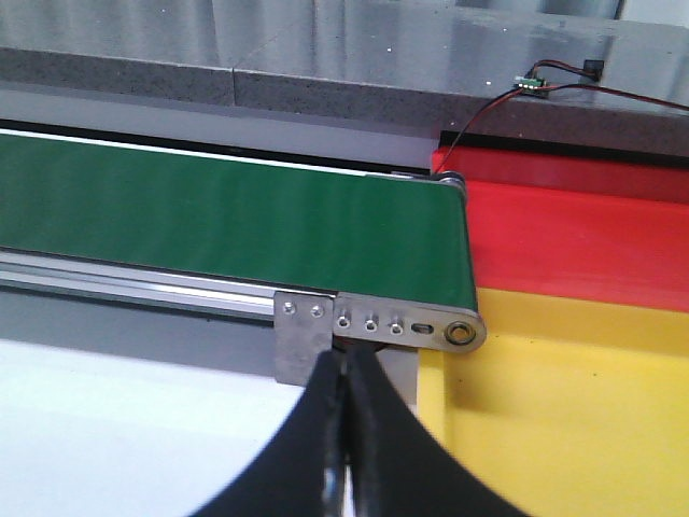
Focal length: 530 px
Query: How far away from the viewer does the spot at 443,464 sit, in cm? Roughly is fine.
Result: Roughly 7 cm.
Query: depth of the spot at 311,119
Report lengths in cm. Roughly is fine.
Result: Roughly 57 cm.
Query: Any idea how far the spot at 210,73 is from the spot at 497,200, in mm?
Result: Roughly 321 mm.
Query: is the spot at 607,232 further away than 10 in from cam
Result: Yes.
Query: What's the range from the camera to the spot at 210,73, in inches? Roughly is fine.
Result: Roughly 22 in.
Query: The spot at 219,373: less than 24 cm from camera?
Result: No.
